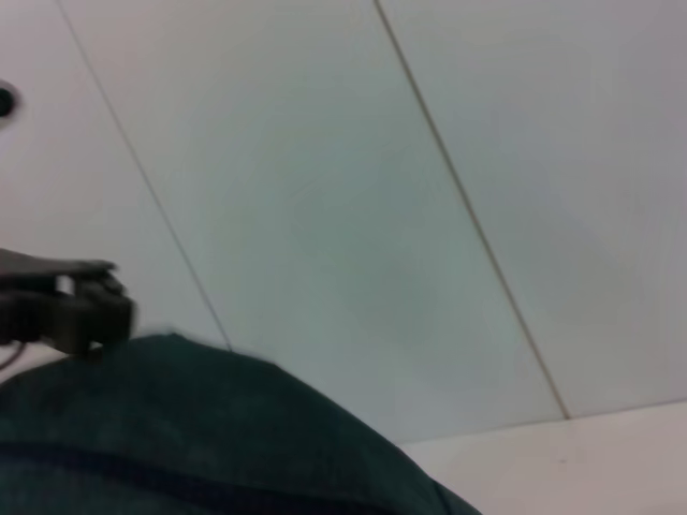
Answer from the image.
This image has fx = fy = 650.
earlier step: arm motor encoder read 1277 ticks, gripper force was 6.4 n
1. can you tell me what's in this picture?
a tilted view of pale panels with thin seams between them, with some dark green fabric along the bottom and a blurry black object at the left edge.
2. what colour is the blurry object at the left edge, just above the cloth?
black
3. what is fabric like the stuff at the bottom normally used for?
making clothes or other cloth items
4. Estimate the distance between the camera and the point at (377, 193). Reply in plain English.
That's 56.9 cm.
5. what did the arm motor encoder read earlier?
1277 ticks
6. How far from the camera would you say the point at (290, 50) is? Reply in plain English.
Close to 56.7 cm.
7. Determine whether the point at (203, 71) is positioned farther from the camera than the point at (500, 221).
yes
